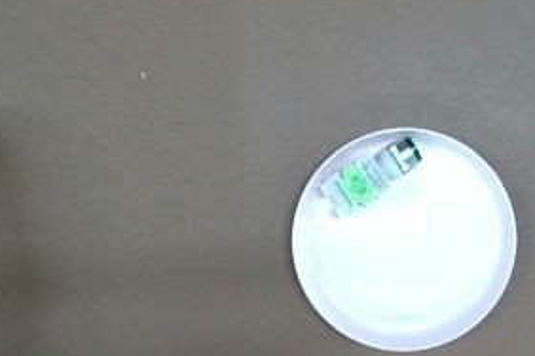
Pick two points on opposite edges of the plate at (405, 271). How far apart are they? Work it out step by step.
Real size: about 18.4 cm
Opposite edges: (293, 240), (515, 240)
Size in pixels = 515 - 293 = 222 px
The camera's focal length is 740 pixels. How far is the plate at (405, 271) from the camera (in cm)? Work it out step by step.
Depth = focal length * real size / size in pixels = 740 * 18.4 / 222 = 61.3 cm
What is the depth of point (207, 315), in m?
0.627
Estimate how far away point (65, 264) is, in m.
0.622
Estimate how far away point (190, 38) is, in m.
0.603
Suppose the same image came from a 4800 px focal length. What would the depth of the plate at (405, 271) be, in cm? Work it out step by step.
Depth = focal length * real size / size in pixels = 4800 * 18.4 / 222 = 397.8 cm
